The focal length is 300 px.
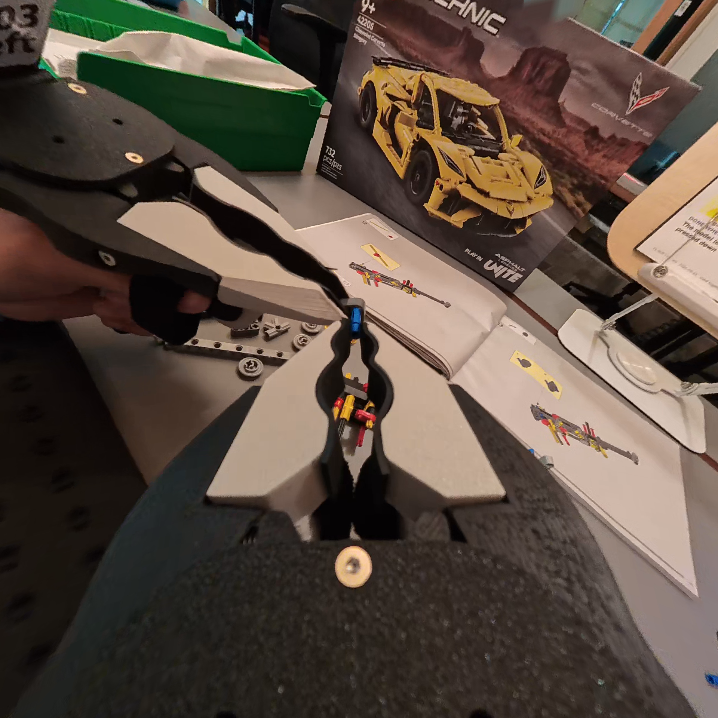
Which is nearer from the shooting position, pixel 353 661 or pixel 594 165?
pixel 353 661

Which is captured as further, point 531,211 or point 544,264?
point 544,264

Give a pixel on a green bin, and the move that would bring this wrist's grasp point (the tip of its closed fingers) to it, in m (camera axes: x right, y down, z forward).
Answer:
[194, 112], offset (-0.180, -0.257, 0.180)

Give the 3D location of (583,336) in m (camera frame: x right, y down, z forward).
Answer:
(0.349, -0.036, 0.469)

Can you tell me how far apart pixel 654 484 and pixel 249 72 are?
642 millimetres

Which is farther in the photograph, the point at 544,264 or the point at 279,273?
the point at 544,264

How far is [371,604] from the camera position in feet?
0.149

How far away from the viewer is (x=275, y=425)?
8.2 centimetres

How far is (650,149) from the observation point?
7.826ft

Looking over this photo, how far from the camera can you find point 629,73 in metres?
0.307

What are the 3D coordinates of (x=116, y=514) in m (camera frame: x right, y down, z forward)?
(-0.118, 0.076, 0.147)

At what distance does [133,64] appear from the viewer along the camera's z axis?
273 millimetres

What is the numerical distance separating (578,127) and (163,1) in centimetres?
109.9

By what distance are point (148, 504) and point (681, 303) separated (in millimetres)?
490

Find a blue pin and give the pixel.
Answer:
(355, 319)

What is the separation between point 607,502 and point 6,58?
1.535ft

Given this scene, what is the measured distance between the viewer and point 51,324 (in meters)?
0.193

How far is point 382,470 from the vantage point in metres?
0.070

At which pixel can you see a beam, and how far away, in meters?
[248,355], 0.245 meters

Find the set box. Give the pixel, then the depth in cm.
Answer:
(505,136), 37.5 cm

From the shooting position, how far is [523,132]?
0.366 metres
